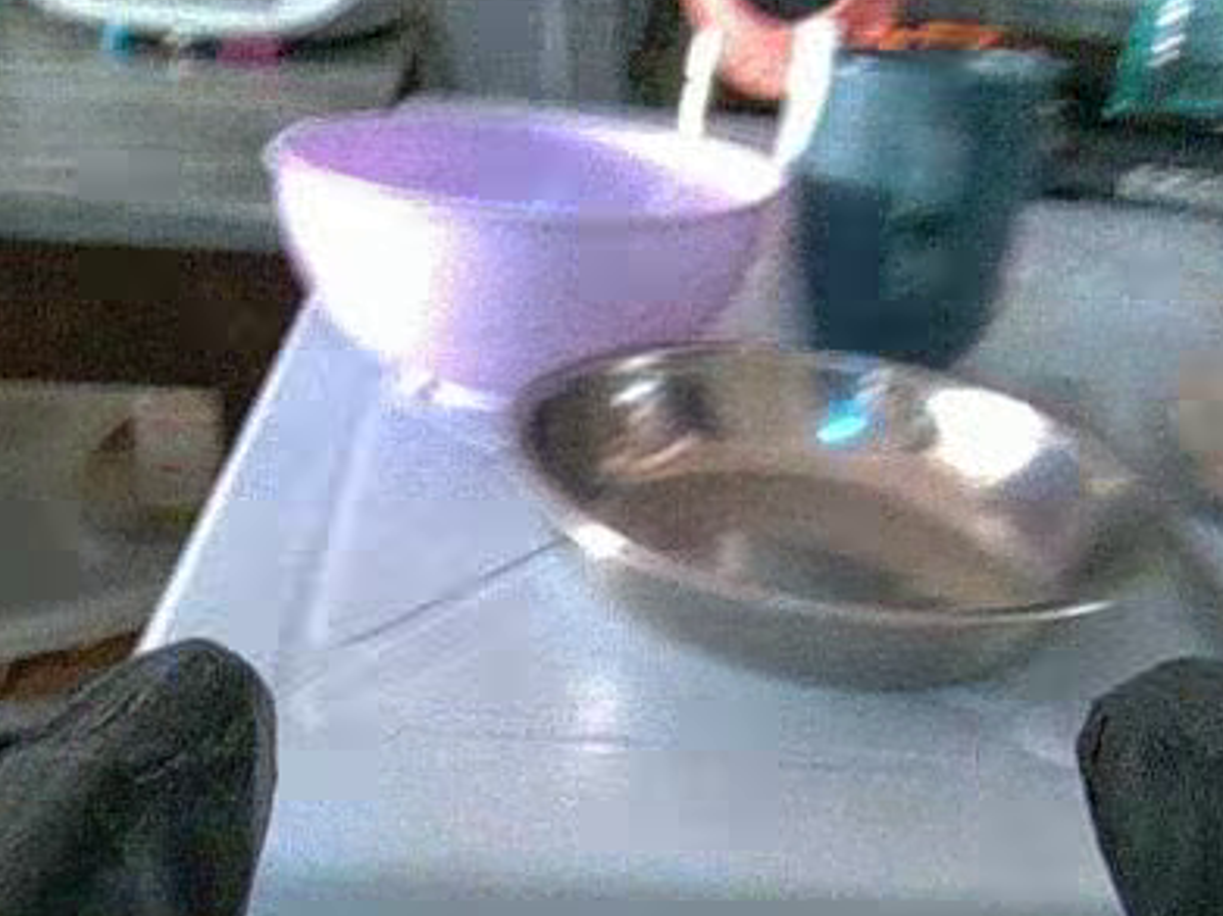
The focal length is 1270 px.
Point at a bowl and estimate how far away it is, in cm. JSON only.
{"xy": [492, 245], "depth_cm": 29.2}
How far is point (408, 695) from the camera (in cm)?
22.3
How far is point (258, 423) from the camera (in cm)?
32.6
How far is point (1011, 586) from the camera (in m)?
0.265
